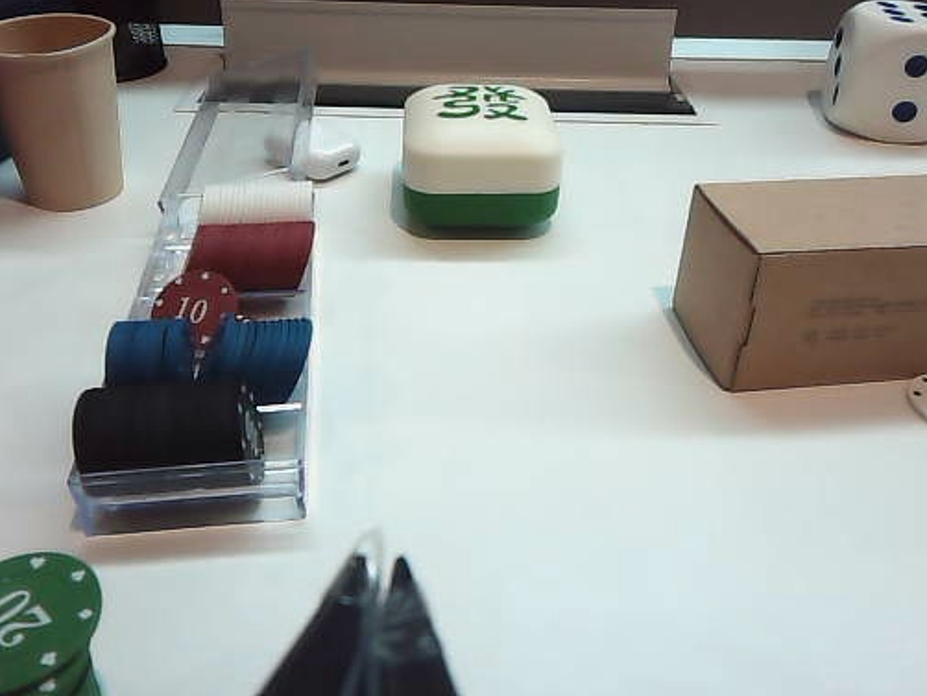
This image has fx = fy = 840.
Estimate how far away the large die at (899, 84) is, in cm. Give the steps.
Physical span: about 10.1 cm
Edges: (890, 140), (913, 2)
Span in pixels = sqrt((913 - 890)^2 + (140 - 2)^2) = 140 px
Depth = focal length * physical span / span in pixels = 840 * 10.1 / 140 = 60.6 cm
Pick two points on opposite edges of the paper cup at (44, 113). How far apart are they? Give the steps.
Physical span: about 11.0 cm
Edges: (38, 16), (50, 209)
Span in pixels = sqrt((50 - 38)^2 + (209 - 16)^2) = 193 px
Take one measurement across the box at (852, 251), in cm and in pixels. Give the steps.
Physical span: about 8.9 cm
Edges: (849, 179), (858, 380)
Span in pixels = sqrt((858 - 849)^2 + (380 - 179)^2) = 201 px
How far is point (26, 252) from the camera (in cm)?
44.2
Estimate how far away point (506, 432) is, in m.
0.331
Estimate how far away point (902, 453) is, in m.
0.327
